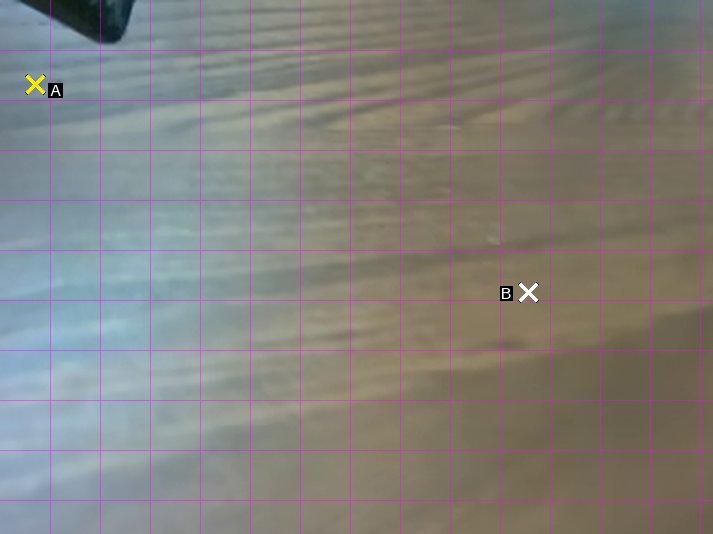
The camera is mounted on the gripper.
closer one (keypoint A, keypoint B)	Keypoint A.
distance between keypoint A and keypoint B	31 centimeters.
